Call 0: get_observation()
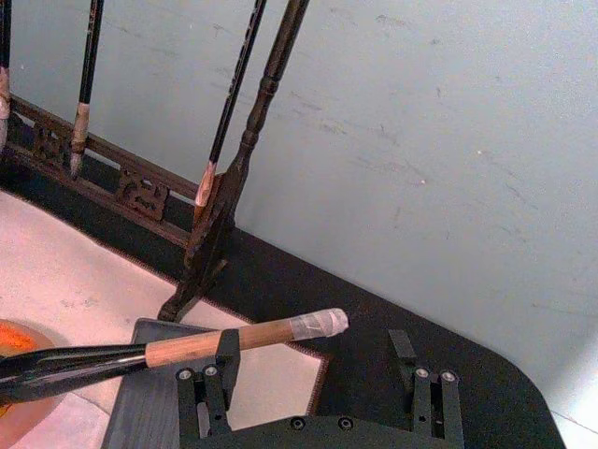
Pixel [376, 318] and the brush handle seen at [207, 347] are 26.4 centimetres apart.
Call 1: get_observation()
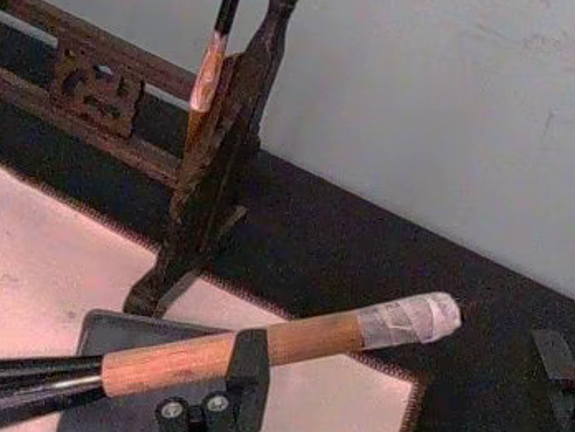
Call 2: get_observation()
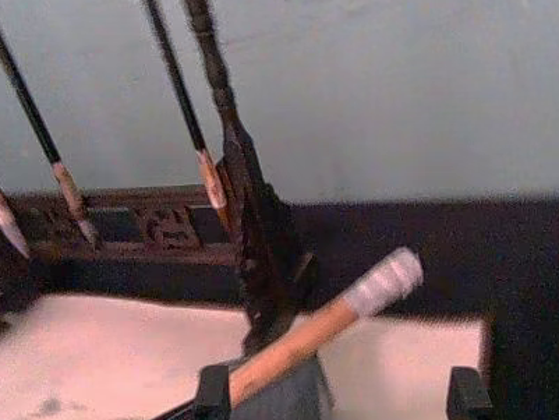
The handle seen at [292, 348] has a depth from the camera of 23.6 centimetres.
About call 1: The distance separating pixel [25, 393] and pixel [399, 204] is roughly 31.4 centimetres.
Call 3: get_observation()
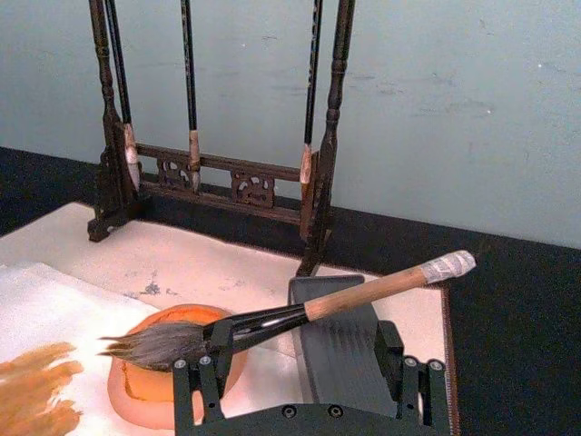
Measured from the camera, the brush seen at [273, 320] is 24.3 centimetres away.
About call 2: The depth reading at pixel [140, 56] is 51.8 centimetres.
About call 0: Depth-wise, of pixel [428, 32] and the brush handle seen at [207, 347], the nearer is the brush handle seen at [207, 347].
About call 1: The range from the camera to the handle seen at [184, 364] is 21.5 centimetres.
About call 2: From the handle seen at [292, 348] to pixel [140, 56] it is 37.2 centimetres.
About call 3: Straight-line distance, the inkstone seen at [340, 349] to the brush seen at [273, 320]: 4.9 centimetres.
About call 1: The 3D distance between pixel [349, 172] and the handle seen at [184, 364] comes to 28.8 centimetres.
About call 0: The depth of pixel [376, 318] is 42.3 centimetres.
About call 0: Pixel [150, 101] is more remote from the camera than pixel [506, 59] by 11.8 centimetres.
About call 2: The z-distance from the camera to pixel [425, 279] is 38.1 centimetres.
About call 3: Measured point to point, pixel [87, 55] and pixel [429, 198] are 56.6 centimetres apart.
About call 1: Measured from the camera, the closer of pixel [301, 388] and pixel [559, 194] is pixel [301, 388].
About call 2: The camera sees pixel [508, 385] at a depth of 28.6 centimetres.
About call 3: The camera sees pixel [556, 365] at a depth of 28.3 centimetres.
